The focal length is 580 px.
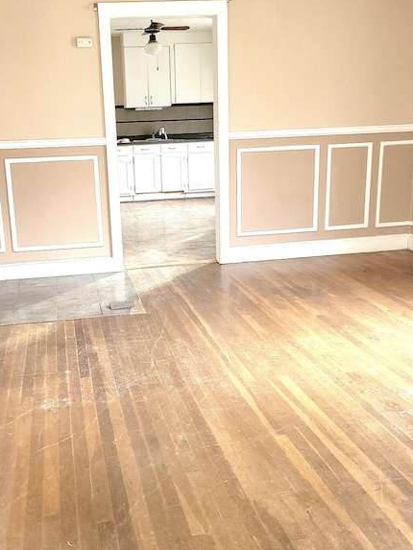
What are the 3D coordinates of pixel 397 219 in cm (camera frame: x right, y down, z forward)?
(186, -55, 586)

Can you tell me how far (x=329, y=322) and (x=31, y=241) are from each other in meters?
2.71

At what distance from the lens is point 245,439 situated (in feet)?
8.38

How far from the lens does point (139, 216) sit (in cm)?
813

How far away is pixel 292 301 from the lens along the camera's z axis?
4.40 meters

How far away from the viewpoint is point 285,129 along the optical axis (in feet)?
17.6

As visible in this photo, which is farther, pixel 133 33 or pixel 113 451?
pixel 133 33

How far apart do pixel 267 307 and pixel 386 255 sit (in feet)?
6.42

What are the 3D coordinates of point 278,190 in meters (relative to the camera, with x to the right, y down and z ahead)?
(0.66, -0.79, 5.50)

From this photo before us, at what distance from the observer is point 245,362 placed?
334cm

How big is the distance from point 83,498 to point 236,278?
3.05 meters

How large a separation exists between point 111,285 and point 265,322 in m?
1.49

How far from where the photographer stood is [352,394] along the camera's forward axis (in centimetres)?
296

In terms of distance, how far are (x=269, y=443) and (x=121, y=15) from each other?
3.85 meters

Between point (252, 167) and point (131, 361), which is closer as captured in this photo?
point (131, 361)

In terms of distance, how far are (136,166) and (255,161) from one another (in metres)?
4.46

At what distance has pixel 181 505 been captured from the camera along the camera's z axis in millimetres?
2111

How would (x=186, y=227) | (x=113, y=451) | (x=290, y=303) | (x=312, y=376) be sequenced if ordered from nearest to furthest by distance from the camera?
(x=113, y=451) → (x=312, y=376) → (x=290, y=303) → (x=186, y=227)

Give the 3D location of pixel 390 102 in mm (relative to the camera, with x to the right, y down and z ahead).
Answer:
(1702, -1607, 5559)

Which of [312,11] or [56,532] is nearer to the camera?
[56,532]

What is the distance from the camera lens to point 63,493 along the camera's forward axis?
217 centimetres

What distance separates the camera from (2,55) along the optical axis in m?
4.72

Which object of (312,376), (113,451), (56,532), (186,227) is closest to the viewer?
(56,532)
